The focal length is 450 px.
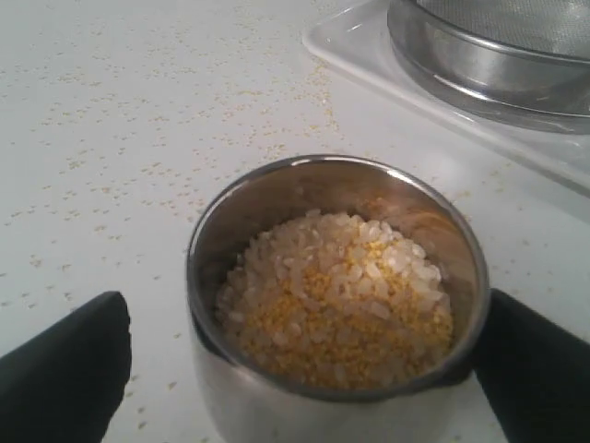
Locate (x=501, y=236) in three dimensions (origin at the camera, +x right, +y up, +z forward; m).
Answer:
(0.092, -0.016, 0.204)

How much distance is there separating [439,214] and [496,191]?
0.124 metres

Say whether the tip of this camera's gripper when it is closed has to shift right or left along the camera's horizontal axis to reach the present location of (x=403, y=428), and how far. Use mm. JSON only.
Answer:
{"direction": "right", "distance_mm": 21}

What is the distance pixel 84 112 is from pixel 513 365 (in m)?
0.257

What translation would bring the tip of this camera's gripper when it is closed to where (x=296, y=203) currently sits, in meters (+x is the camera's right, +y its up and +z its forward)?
(-0.001, 0.031, 0.017)

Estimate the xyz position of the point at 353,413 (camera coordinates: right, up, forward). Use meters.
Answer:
(0.011, -0.040, 0.086)

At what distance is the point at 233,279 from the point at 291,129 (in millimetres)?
146

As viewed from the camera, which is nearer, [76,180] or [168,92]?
[76,180]

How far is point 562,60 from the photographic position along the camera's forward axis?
0.708 ft

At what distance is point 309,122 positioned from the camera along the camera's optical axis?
10.34 inches

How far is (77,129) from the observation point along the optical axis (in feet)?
0.844

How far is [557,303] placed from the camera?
0.591 feet

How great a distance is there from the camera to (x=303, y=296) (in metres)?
0.119

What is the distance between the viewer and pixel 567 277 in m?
0.189

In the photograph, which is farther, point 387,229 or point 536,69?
point 536,69

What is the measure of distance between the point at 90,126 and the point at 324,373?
8.39 inches

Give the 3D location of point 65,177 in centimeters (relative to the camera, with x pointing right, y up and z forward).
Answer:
(-11.4, 1.2, 22.9)

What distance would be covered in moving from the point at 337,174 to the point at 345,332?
1.75 inches

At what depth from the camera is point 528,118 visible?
9.77 inches

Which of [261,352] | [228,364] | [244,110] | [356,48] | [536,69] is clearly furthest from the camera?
[356,48]

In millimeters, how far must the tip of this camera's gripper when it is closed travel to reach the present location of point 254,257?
22

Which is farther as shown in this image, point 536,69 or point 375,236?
point 536,69

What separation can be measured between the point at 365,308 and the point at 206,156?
0.150 metres

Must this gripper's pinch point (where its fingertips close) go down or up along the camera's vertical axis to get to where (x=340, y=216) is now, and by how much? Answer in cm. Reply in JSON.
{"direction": "up", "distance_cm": 2.7}

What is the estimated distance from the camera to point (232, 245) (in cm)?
12.8

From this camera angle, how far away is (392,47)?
0.308m

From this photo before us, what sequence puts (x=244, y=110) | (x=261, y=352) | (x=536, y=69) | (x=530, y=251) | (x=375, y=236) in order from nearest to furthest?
1. (x=261, y=352)
2. (x=375, y=236)
3. (x=530, y=251)
4. (x=536, y=69)
5. (x=244, y=110)
